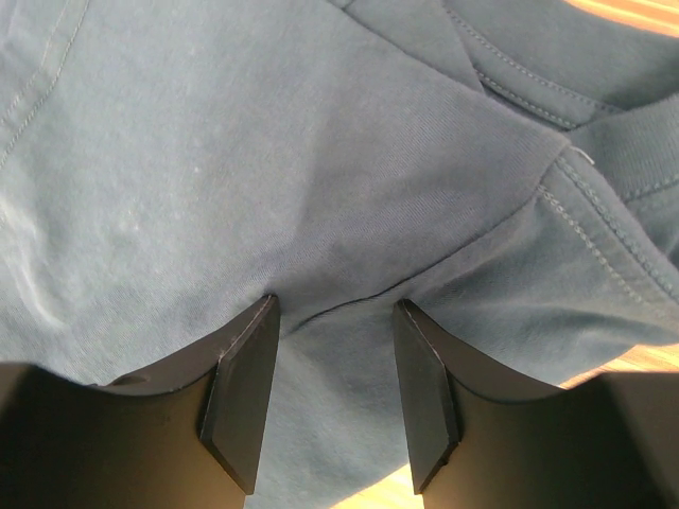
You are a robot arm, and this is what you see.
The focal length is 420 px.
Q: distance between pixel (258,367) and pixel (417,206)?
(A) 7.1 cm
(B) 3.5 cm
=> (A)
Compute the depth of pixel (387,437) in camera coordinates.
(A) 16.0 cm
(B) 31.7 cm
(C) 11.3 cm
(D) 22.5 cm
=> (A)
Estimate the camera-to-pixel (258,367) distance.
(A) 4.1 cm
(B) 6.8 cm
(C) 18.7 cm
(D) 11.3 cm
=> (D)
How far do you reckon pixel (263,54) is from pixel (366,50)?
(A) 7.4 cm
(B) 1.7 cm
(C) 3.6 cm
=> (C)
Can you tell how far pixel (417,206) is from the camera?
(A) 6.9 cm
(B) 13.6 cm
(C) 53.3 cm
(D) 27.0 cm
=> (B)
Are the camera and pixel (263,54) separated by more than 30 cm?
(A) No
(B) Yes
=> (A)
